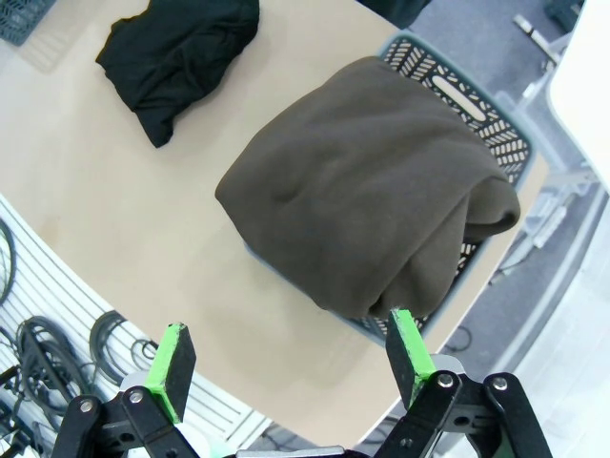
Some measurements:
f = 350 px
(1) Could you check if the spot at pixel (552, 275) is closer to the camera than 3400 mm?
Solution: Yes
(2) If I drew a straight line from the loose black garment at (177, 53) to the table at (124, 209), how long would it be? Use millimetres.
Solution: 229 mm
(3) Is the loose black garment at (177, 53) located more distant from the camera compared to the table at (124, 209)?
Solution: No
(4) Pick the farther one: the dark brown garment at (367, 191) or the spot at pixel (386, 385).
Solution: The spot at pixel (386, 385)
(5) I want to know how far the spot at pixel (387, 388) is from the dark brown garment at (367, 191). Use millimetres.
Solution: 368 mm
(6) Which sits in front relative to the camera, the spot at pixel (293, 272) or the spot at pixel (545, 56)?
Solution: The spot at pixel (293, 272)
